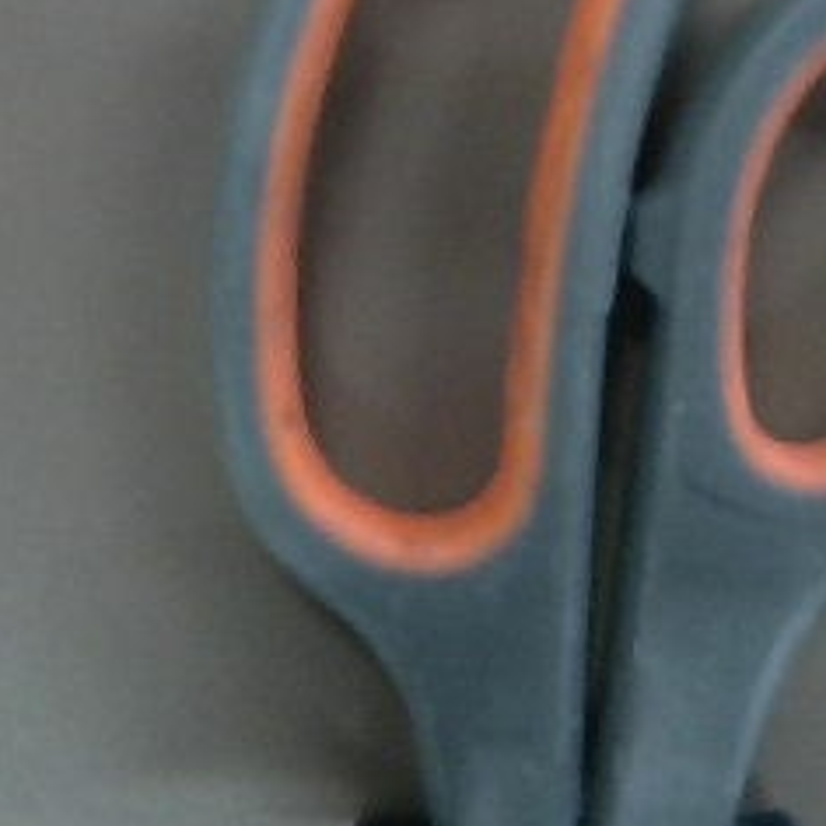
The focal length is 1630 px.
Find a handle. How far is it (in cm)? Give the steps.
Location: (463, 593)
Endpoints: (218, 302), (599, 353)
Apparent size = sqrt((599 - 218)**2 + (353 - 302)**2) = 384 px
Real size ~ 3.3 cm
Distance from the camera = focal length * real size / apparent size = 1630 * 3.3 / 384 = 14.0 cm
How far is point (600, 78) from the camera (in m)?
0.132
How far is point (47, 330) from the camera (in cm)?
14.4
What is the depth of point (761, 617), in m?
0.137
